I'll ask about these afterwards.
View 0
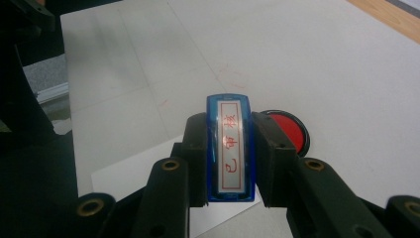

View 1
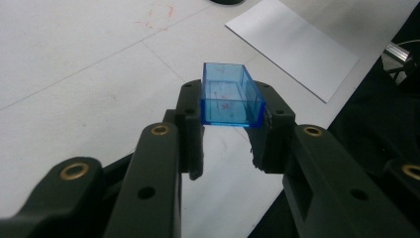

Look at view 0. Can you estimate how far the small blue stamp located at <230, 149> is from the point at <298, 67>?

26.3 cm

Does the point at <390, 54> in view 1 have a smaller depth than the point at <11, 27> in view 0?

Nope

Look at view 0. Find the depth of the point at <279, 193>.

7.8 cm

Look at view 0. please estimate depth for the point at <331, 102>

27.2 cm

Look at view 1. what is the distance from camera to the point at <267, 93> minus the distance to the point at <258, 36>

-16.1 cm

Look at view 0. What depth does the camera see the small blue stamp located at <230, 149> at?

9.1 cm

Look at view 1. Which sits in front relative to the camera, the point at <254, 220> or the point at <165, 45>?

The point at <254, 220>

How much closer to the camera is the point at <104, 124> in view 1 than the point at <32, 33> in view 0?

13.1 cm

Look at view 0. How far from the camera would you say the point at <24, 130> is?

41.6 cm

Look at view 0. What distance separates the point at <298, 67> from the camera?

30.9 cm

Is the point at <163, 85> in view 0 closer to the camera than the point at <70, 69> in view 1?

Nope

